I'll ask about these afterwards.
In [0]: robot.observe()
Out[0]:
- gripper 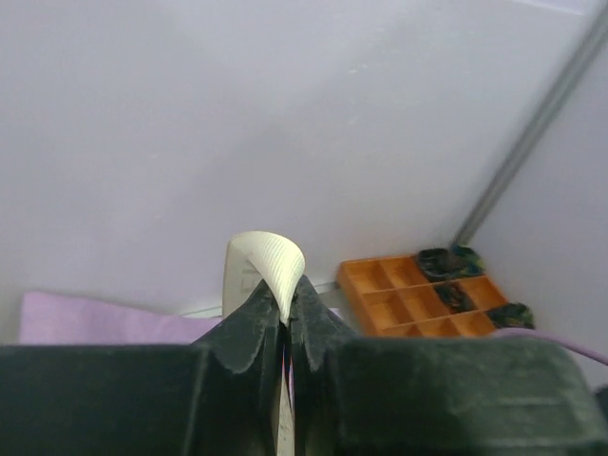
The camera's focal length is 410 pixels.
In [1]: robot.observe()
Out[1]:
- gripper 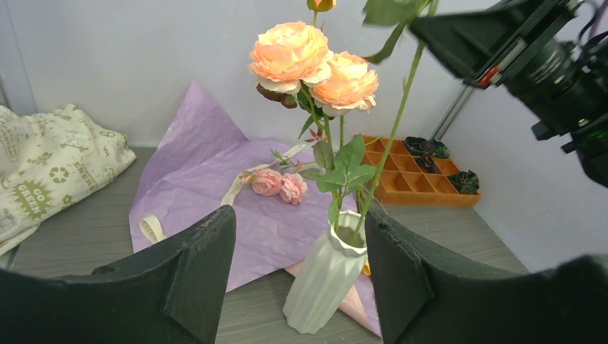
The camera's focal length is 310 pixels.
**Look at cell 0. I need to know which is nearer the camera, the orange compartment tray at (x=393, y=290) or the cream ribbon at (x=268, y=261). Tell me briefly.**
The cream ribbon is the nearer one.

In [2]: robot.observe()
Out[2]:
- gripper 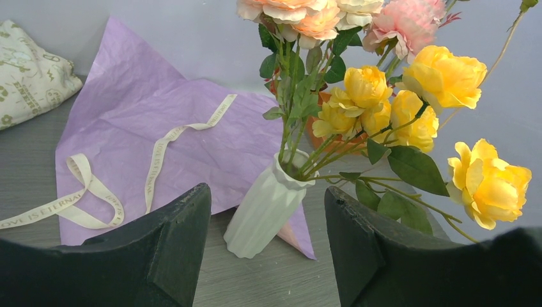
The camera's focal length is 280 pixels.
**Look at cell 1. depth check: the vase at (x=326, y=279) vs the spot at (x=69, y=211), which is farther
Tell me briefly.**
The spot at (x=69, y=211) is more distant.

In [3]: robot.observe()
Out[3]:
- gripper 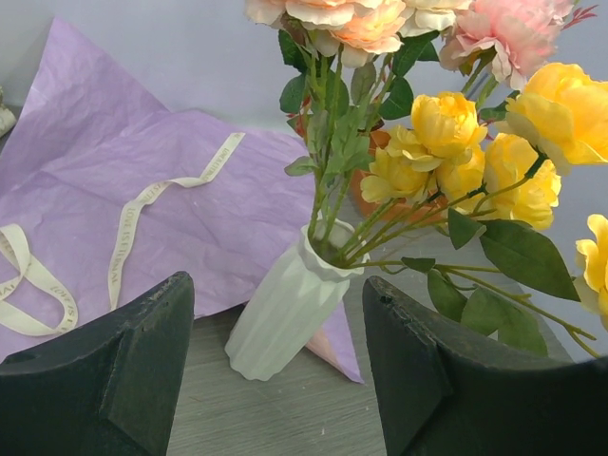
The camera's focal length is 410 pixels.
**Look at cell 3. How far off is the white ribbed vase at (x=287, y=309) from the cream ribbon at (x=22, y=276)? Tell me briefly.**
Roughly 32.3cm.

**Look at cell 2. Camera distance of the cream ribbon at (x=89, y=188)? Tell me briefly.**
The camera is 48.3cm from the cream ribbon at (x=89, y=188).

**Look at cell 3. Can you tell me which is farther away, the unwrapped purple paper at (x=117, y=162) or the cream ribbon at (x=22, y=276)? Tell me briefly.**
Farther: the unwrapped purple paper

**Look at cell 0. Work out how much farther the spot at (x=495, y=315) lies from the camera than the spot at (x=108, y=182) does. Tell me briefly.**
The spot at (x=495, y=315) sits 33.5cm further back.

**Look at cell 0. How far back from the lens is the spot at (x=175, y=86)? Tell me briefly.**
Approximately 48.0cm.

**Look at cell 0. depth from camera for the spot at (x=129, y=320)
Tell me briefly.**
Approximately 65.6cm.

